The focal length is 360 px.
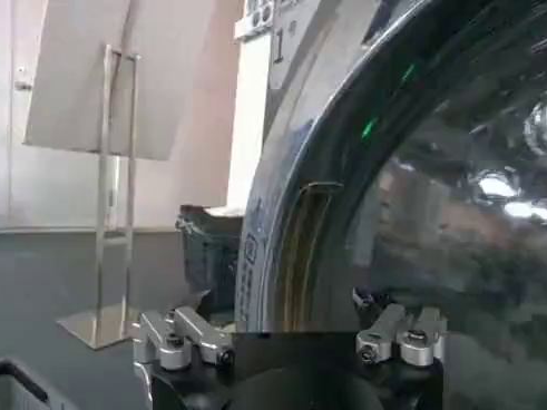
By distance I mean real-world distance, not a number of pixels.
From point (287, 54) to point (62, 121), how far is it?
112.3 centimetres

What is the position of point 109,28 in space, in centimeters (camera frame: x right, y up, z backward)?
(-54.3, 58.4, -119.0)

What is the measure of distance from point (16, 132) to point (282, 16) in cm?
287.3

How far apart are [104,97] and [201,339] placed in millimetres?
1306

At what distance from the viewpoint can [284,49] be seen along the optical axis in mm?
334

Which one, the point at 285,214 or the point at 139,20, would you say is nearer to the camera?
the point at 285,214

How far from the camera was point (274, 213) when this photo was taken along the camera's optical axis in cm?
28.8

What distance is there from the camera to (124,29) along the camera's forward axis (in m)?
1.227

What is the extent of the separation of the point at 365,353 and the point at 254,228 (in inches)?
7.22

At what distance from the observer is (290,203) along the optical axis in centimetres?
28.1

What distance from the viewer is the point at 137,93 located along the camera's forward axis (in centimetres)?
134.2

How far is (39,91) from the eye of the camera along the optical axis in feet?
3.624

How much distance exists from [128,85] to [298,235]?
124.4 centimetres

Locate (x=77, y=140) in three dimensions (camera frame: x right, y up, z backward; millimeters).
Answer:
(-680, 222, -1241)

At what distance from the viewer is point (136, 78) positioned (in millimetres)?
1321

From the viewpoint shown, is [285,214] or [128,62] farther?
[128,62]

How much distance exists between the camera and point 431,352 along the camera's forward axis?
13.8cm

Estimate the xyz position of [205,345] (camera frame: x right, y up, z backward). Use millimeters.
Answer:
(-26, -54, -138)

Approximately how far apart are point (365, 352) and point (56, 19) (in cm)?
130.4

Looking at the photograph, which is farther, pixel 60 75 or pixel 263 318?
pixel 60 75

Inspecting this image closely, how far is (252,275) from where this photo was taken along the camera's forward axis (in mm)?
314
